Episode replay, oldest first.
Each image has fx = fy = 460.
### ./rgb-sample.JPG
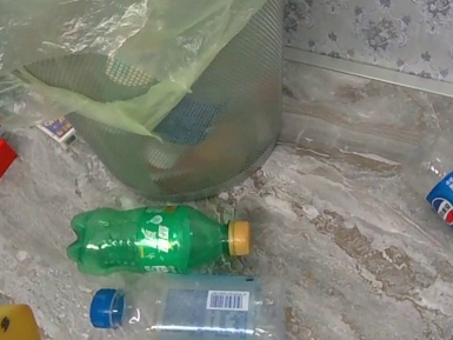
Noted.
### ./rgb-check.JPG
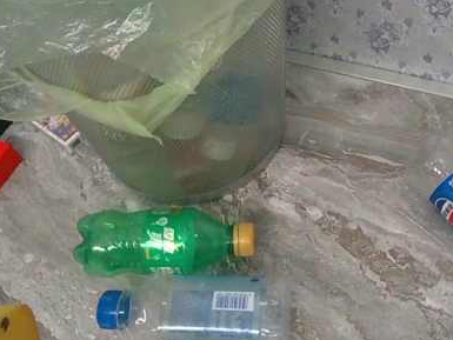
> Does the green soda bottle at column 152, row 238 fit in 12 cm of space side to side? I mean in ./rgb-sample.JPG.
yes
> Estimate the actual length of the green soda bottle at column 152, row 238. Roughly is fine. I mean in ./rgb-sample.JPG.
16 cm
